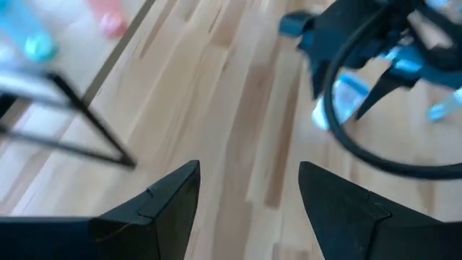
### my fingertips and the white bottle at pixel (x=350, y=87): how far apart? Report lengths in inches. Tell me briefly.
About 9.3 inches straight-line.

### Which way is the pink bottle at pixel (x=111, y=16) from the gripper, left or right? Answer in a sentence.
I'm going with left.

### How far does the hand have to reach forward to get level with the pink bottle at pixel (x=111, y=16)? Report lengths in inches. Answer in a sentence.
The pink bottle at pixel (x=111, y=16) is 5.0 inches ahead.

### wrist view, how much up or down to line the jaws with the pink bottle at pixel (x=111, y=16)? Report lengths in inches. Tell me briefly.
3.2 inches up in the tool frame.

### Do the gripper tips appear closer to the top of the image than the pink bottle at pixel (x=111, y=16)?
No.

